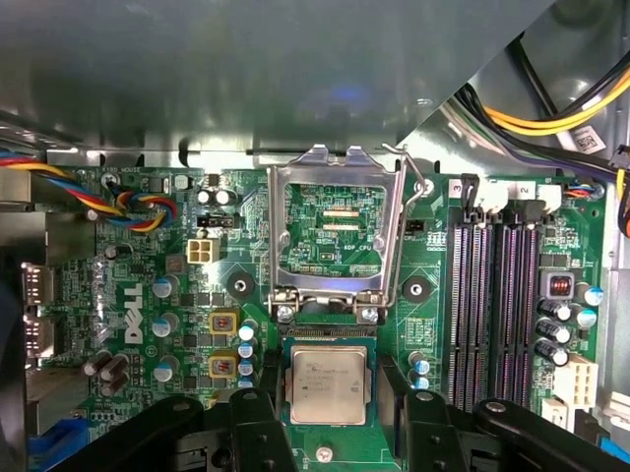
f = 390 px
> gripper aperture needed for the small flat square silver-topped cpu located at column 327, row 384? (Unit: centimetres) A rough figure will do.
approx. 3 centimetres
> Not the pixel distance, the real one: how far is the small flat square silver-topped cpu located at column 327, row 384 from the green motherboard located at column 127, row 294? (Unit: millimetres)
approx. 93 millimetres
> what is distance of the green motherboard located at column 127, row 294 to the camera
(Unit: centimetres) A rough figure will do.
approx. 17 centimetres
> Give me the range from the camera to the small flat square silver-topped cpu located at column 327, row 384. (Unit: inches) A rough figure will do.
approx. 6 inches
